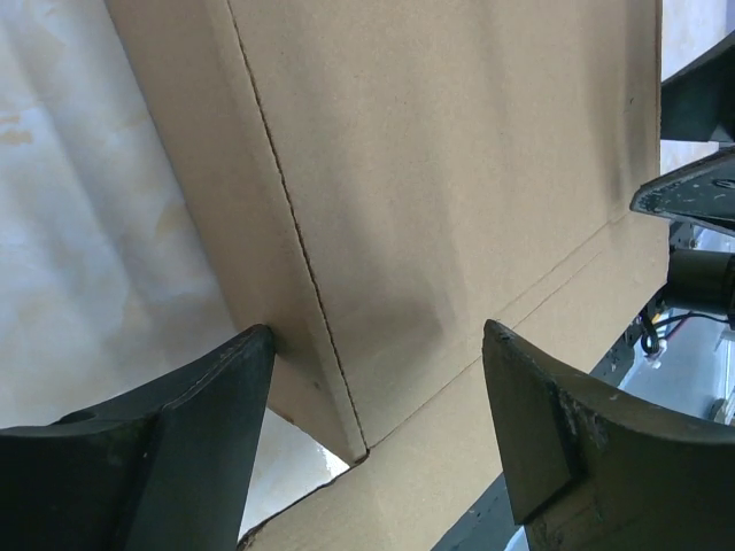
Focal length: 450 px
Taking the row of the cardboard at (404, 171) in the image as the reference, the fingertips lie below it.
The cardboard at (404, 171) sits 5.3 in from the camera.
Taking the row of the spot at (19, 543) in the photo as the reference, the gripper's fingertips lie above it.
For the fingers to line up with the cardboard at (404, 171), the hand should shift 0.3 in right.
